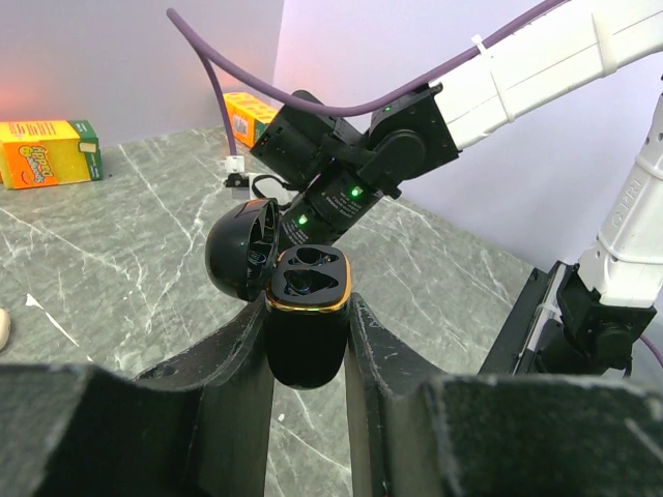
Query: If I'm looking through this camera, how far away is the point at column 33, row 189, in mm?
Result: ~578 mm
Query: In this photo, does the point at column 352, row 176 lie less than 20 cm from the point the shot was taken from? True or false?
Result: False
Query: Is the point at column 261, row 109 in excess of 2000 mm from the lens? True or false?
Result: False
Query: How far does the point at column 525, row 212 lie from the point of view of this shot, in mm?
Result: ~721 mm
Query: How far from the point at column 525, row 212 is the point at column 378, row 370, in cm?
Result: ~73.2 cm
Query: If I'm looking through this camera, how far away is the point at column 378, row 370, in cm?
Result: ~7.9 cm
